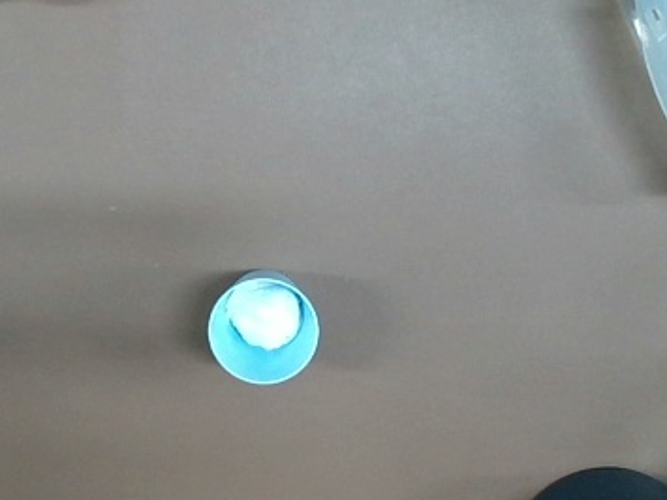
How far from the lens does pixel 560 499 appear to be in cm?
59.8

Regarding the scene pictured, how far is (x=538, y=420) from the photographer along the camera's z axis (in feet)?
2.008

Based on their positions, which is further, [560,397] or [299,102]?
[560,397]

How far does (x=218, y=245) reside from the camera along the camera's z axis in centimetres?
57.0

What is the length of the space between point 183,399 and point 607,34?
430 mm

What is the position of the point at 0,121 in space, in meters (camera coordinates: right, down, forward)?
(-0.254, -0.098, 0.541)

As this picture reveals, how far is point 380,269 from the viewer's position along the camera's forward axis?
58.2cm

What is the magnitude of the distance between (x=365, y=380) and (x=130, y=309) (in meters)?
0.200

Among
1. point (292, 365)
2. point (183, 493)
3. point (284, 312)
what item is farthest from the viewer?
point (183, 493)

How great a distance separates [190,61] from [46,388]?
11.32 inches

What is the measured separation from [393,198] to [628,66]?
19.7 cm

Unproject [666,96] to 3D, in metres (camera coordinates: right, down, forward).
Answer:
(0.231, -0.106, 0.539)

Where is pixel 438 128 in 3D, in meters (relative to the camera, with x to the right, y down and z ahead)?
(0.078, -0.091, 0.567)

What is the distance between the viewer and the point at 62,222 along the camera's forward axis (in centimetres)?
55.7

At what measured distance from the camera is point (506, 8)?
0.558m

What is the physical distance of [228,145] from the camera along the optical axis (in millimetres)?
558

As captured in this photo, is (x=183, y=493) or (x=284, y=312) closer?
(x=284, y=312)

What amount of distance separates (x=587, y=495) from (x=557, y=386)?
0.292 ft

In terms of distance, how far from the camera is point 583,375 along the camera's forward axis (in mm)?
608

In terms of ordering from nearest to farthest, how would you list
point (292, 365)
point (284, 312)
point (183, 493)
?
point (292, 365) → point (284, 312) → point (183, 493)

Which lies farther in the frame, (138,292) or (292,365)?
(138,292)

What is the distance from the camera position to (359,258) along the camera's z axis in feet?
1.902

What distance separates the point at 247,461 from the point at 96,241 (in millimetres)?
221
